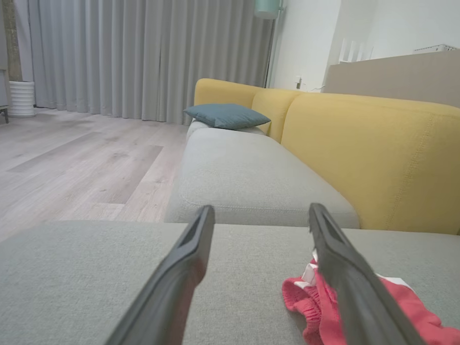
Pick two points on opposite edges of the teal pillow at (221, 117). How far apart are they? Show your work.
Physical span ≈ 56.0 cm
Edges: (191, 117), (267, 117)
Apparent span = 267 − 191 = 76 px
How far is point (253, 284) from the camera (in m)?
0.323
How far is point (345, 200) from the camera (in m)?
0.809
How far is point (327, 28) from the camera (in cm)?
179.8
